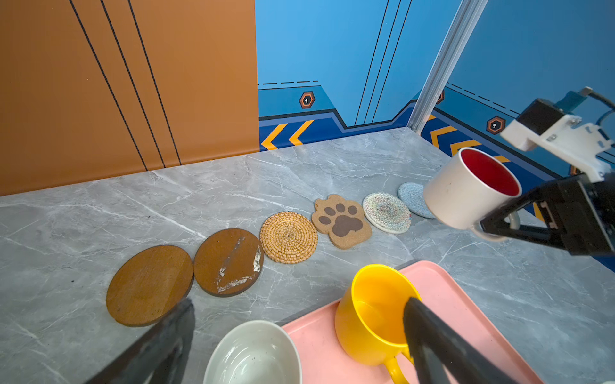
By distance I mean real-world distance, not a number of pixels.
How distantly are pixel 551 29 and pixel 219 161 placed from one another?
808mm

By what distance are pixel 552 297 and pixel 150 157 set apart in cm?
82.7

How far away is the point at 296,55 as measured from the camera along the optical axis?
49.7cm

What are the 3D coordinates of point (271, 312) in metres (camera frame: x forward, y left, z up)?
(0.312, 0.042, -0.168)

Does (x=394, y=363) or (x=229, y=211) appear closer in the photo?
(x=394, y=363)

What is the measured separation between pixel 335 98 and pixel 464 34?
1.330ft

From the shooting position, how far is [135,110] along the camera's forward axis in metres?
0.431

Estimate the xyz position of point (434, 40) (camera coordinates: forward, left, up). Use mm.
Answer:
(632, -396, 406)

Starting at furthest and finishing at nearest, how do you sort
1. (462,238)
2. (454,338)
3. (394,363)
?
(462,238), (394,363), (454,338)

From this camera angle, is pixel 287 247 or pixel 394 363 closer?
pixel 394 363

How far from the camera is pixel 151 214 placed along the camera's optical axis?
0.406 metres

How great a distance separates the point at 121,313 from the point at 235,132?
1.301 ft

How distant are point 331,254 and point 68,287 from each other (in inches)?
15.48

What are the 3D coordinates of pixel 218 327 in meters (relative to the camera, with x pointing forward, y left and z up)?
(0.292, 0.110, -0.177)

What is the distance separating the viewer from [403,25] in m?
0.562

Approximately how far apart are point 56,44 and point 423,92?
2.978 ft

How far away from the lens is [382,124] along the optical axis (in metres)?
0.759

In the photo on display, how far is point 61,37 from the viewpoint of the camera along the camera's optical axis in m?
0.333

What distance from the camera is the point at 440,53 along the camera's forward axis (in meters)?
0.665

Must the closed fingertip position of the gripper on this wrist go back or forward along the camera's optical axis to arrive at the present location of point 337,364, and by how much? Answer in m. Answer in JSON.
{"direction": "forward", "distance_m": 0.182}

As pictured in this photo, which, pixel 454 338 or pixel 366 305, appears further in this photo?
pixel 366 305

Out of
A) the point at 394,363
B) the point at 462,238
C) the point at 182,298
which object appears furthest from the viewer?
the point at 462,238

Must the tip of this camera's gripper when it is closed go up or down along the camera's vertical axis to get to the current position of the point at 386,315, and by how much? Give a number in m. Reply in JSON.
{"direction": "down", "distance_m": 0.108}

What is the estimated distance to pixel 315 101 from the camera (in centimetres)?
59.3

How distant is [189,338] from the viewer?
0.092m

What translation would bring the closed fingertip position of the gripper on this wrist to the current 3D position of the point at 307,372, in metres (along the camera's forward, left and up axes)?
(0.174, -0.010, -0.164)

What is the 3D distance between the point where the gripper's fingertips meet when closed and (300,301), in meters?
0.256
